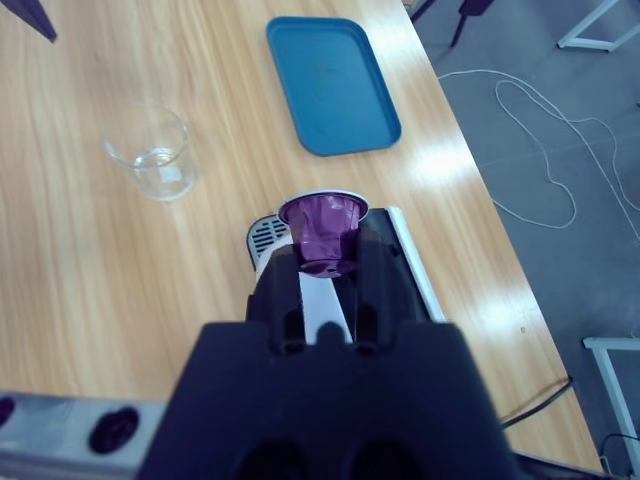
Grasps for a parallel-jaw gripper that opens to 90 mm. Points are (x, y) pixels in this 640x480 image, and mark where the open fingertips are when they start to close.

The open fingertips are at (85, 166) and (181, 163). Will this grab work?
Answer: No

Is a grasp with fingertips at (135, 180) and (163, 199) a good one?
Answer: No

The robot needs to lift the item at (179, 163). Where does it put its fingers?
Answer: [[109, 172], [200, 161]]

